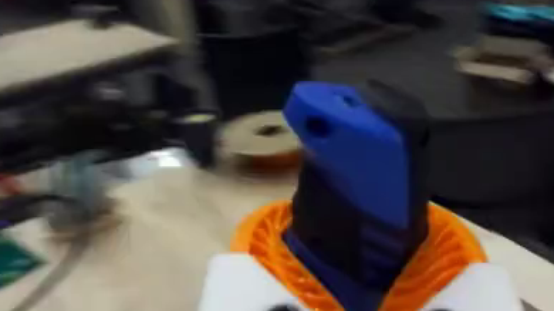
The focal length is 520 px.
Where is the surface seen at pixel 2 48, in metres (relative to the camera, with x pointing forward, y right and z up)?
(2.736, -1.304, 0.507)

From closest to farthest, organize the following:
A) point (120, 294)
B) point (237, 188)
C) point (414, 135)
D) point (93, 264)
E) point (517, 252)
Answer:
point (414, 135) < point (517, 252) < point (120, 294) < point (93, 264) < point (237, 188)

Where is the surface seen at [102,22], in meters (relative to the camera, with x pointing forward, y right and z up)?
(2.915, -0.896, 0.696)

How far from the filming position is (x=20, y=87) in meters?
2.220

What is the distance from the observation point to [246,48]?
1.962m

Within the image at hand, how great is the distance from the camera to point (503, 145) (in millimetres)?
1179

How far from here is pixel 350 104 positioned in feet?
0.535

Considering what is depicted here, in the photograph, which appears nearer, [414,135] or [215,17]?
[414,135]

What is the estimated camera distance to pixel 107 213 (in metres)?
0.968

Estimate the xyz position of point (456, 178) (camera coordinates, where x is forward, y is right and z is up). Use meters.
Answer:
(1.234, 0.442, -0.055)

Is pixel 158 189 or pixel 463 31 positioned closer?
pixel 158 189

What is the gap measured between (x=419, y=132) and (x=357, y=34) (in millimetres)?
4694

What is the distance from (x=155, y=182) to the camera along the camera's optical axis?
106.5cm

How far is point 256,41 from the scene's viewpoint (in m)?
1.954

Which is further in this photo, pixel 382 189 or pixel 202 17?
pixel 202 17

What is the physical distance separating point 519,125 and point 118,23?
2.404 meters

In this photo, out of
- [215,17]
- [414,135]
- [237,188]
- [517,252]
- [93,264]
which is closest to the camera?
[414,135]

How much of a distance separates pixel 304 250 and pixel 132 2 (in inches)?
176.38

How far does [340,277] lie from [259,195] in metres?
0.798

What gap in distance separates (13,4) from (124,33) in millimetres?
2425

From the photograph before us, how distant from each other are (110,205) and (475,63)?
2833mm

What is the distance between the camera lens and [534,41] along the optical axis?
9.800 ft

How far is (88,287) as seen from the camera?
2.598 ft
